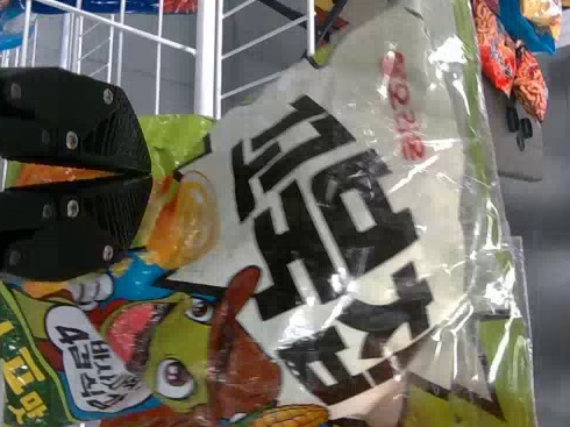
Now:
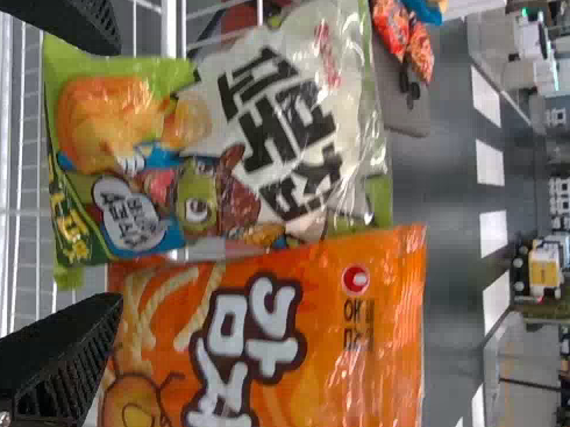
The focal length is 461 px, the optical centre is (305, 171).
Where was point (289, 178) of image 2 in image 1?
[332, 330]
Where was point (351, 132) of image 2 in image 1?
[448, 241]
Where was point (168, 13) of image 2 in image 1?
[203, 53]
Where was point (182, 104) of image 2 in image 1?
[185, 189]
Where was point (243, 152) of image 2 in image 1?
[258, 282]
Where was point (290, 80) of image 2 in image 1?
[337, 153]
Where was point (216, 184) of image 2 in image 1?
[212, 337]
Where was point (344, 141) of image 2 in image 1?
[435, 258]
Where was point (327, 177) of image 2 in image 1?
[404, 326]
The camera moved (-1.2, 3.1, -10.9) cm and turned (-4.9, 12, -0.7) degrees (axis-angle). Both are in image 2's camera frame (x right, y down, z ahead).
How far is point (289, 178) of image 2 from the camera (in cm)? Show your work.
Match in image 1: (332, 330)
Lens distortion: small
Without the rotation = (332, 330) rotated by (4.9, -12, 0.7) degrees = (234, 288)
Parallax in y = 288 - 178 = 110 px
Pixels from centre = 288 - 171 = 117 px
Depth = (focal length · move down - pixels from centre · move ahead) / parallax = (461 · 3.1 - 117 · (-10.9)) / 110 = (1429.1 - (-1275.3)) / 110 = 2704.4 / 110 = 24.6 cm
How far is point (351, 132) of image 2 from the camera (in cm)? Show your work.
Match in image 1: (448, 241)
Lens distortion: small
Without the rotation = (448, 241) rotated by (4.9, -12, 0.7) degrees = (346, 200)
Parallax in y = 200 - 132 = 68 px
Pixels from centre = 200 - 171 = 29 px
Depth = (focal length · move down - pixels from centre · move ahead) / parallax = (461 · 3.1 - 29 · (-10.9)) / 68 = (1429.1 - (-316.1)) / 68 = 1745.2 / 68 = 25.7 cm
